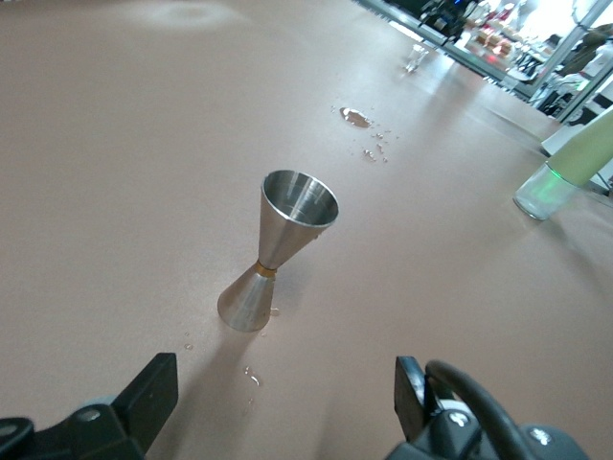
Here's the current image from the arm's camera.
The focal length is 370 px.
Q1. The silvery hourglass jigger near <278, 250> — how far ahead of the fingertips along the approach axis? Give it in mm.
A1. about 62 mm

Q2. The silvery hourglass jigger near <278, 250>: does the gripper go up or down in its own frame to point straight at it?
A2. up

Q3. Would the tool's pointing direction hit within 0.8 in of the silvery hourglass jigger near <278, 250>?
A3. nope

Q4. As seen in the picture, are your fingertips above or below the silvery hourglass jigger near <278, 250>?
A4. below

